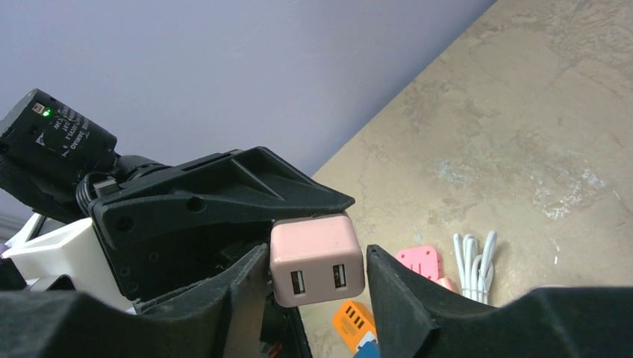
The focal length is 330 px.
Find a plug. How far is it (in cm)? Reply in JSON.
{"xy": [317, 268], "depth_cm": 13.5}
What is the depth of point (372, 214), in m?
0.581
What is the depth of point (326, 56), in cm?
60.2
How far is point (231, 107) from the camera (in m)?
0.608
